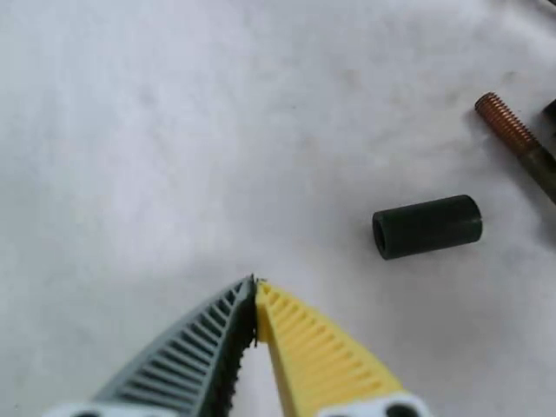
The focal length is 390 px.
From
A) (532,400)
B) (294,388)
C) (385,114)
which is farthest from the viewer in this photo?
(385,114)

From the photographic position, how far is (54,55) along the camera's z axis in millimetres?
179

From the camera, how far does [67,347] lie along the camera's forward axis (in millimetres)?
146

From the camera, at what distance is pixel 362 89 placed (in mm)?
168

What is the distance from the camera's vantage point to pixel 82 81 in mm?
175

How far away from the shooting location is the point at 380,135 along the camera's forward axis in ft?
0.532

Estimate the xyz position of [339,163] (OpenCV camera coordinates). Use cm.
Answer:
(2.4, -1.8, 16.0)

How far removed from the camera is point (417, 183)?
0.156 m

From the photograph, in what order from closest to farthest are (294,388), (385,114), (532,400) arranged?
(294,388) → (532,400) → (385,114)

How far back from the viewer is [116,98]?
172 mm

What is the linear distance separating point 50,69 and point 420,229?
17.2cm

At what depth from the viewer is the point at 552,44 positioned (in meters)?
0.169

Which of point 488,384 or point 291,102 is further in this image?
point 291,102

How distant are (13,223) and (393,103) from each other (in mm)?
164

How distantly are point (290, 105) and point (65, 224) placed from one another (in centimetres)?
10.4

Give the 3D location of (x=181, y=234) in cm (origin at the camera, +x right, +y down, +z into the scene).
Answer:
(-3.9, 1.0, 15.5)

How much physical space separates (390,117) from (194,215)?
91 millimetres

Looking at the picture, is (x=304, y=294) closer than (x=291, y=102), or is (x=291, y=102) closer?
(x=304, y=294)

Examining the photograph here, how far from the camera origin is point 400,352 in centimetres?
14.0

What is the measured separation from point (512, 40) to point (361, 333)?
141 mm

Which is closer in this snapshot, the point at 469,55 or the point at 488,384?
the point at 488,384

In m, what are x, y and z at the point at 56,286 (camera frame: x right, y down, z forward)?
(-0.086, 0.030, 0.152)

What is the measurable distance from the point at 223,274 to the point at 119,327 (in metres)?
0.043
